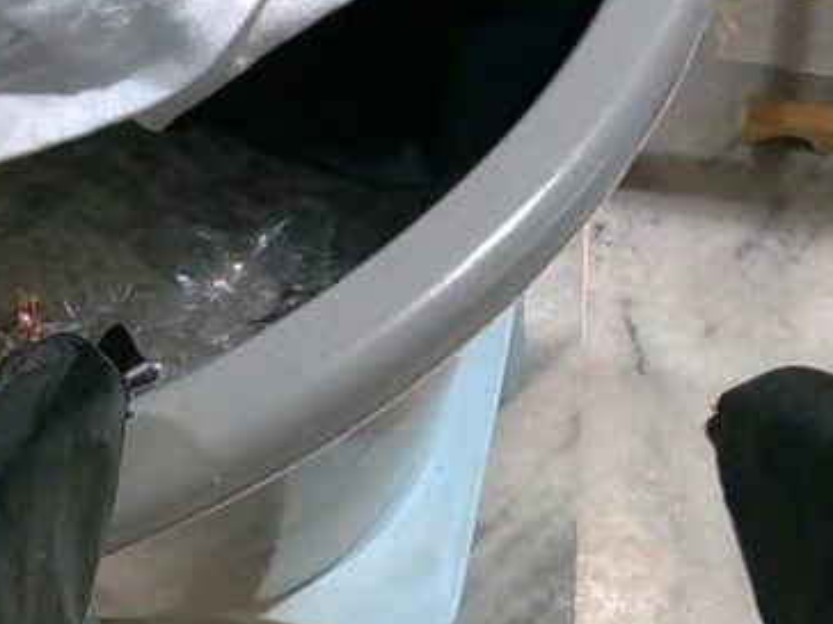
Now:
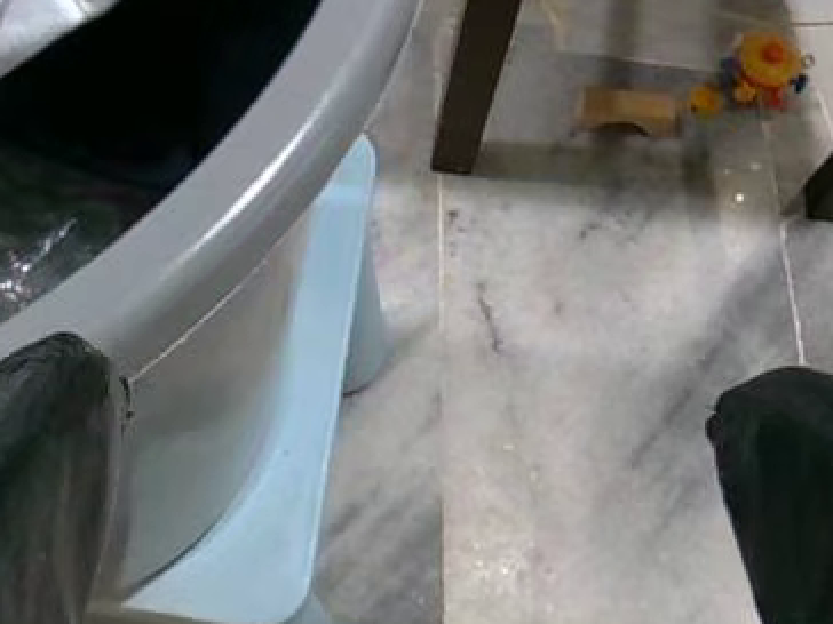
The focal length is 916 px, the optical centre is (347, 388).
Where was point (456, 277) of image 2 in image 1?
[600, 293]
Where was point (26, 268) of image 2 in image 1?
[238, 267]
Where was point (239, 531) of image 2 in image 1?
[387, 548]
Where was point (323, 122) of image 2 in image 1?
[620, 118]
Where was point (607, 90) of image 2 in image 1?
[773, 101]
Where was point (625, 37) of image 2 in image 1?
[795, 46]
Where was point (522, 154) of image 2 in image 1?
[675, 166]
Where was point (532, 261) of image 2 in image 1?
[683, 280]
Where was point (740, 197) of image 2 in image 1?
out of view
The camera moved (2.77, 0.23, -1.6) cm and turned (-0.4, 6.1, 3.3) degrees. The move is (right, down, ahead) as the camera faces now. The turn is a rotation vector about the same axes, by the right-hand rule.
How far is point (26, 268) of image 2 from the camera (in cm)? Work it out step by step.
In image 1: (238, 267)
Lens distortion: small
Without the rotation = (238, 267) rotated by (0.4, -6.1, -3.3) degrees = (130, 268)
Parallax in x = 130 − 26 = 104 px
Pixels from centre = 130 − 347 = -217 px
Depth = (focal length × move right − pixels from centre × move ahead) / parallax = (916 × 2.77 − (-217) × (-1.6)) / 104 = (2537.32 − 347.2) / 104 = 2190.12 / 104 = 21.1 cm
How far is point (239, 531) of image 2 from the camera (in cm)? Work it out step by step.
In image 1: (387, 548)
Lens distortion: small
Without the rotation = (387, 548) rotated by (0.4, -6.1, -3.3) degrees = (298, 542)
Parallax in x = 298 − 239 = 59 px
Pixels from centre = 298 − 347 = -49 px
Depth = (focal length × move right − pixels from centre × move ahead) / parallax = (916 × 2.77 − (-49) × (-1.6)) / 59 = (2537.32 − 78.4) / 59 = 2458.92 / 59 = 41.7 cm
